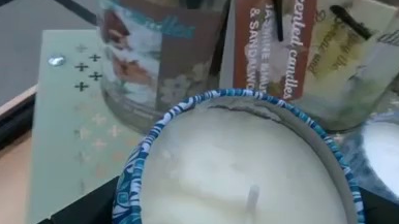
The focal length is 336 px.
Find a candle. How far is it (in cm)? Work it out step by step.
Pixel: (242, 207)
Edges: (114, 203), (363, 203)
Apparent span = 363 − 114 = 249 px
True span ≈ 6.2 cm
Depth = focal length × true span / apparent span = 336 × 6.2 / 249 = 8.4 cm
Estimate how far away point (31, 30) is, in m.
1.714
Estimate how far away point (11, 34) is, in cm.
166.7
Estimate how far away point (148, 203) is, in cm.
8.5
